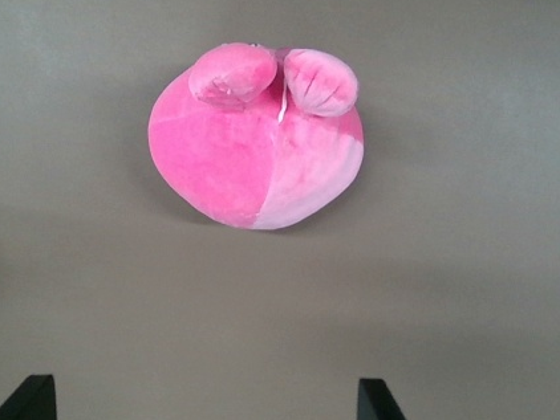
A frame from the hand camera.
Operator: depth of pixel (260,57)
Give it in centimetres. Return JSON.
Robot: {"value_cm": 32.6}
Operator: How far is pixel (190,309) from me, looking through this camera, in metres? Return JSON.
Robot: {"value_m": 0.536}
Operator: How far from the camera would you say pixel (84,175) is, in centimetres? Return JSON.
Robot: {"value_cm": 51.0}
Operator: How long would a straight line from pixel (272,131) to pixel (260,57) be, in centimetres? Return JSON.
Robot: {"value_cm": 6.1}
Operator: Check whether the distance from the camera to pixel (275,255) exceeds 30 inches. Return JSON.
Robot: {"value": false}
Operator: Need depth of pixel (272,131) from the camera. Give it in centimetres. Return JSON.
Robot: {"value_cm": 37.0}
